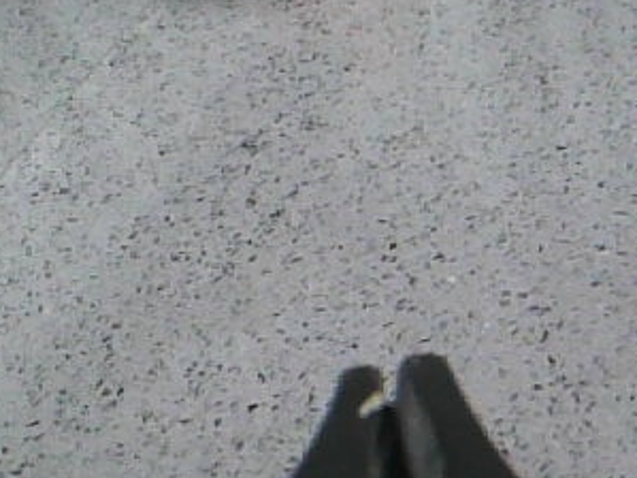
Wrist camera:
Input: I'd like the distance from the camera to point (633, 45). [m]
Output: 0.337m
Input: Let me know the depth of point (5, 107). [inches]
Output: 15.8in
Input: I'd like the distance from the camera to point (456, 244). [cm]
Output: 30.1cm
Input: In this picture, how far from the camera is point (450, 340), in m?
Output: 0.280m
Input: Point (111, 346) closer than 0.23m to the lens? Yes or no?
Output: No
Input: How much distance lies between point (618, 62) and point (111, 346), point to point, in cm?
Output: 18.1cm
